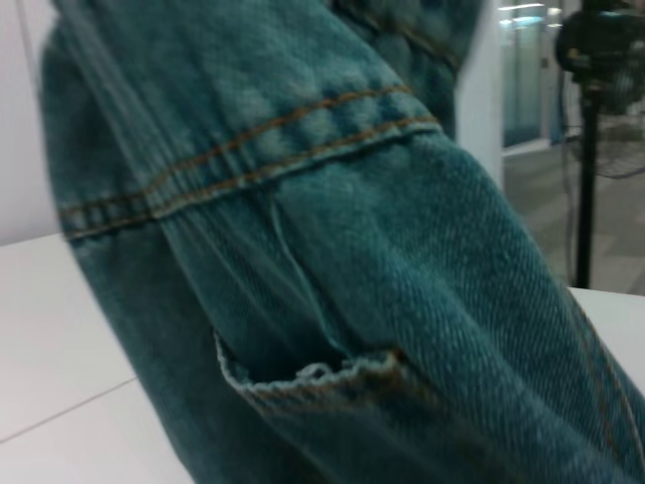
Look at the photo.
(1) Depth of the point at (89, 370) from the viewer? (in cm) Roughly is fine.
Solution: I'd say 49 cm.
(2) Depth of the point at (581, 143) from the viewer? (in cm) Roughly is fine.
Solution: I'd say 141 cm.
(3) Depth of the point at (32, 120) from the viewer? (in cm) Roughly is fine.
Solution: I'd say 96 cm.
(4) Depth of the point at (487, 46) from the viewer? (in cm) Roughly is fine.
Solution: I'd say 65 cm.
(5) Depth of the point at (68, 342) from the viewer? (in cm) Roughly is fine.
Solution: I'd say 55 cm.
